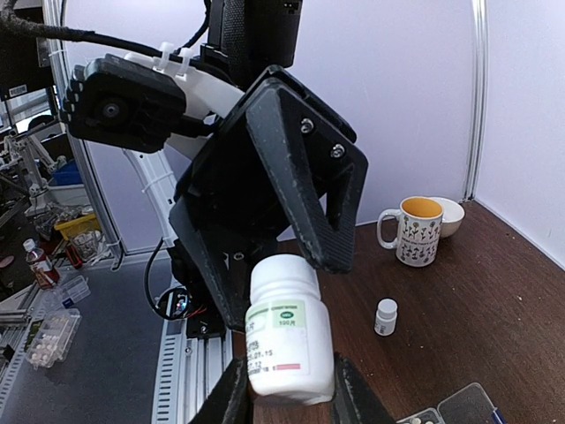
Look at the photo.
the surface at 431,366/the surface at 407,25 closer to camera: surface at 431,366
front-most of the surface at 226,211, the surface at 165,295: surface at 226,211
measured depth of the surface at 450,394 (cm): 31.8
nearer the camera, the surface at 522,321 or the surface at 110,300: surface at 522,321
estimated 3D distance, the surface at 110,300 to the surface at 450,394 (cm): 65.8
